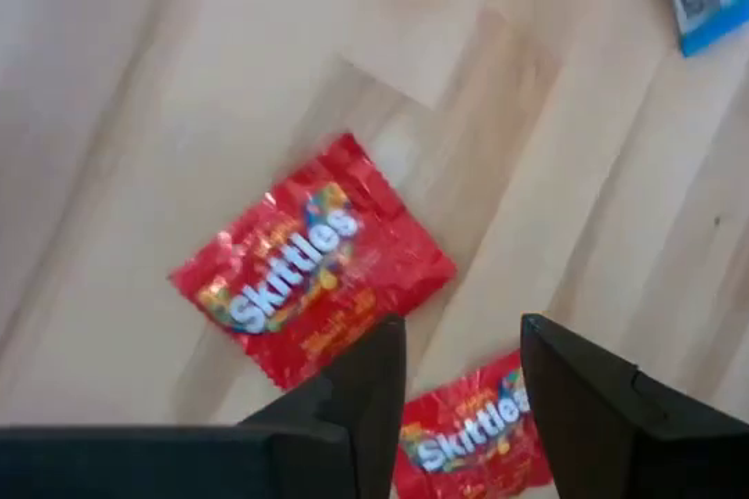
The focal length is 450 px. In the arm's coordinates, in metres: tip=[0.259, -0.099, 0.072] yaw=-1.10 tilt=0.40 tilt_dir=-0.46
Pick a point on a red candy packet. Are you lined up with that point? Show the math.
Red candy packet: pixel (326, 261)
Spot straight below the gripper: (393, 283)
Offset right in the image ≈ -0.026 m
Offset up in the image ≈ 0.010 m
Image right, in the arm's axes = (cos(yaw), sin(yaw)) = (cos(-1.10), sin(-1.10)) = (0.454, -0.891)
Image up, in the arm's axes = (-sin(yaw), cos(yaw)) = (0.891, 0.454)
Move = offset right · image right + offset up · image up = -0.026 · (0.454, -0.891) + 0.010 · (0.891, 0.454) = (-0.003, 0.028) m
New position = tip + move = (0.259, -0.099) + (-0.003, 0.028) = (0.256, -0.071) m
Length of the move = √((-0.003)² + 0.028²) = 0.028 m
Lined up (within 0.02 m)? 0.028 ≥ 0.02, so no
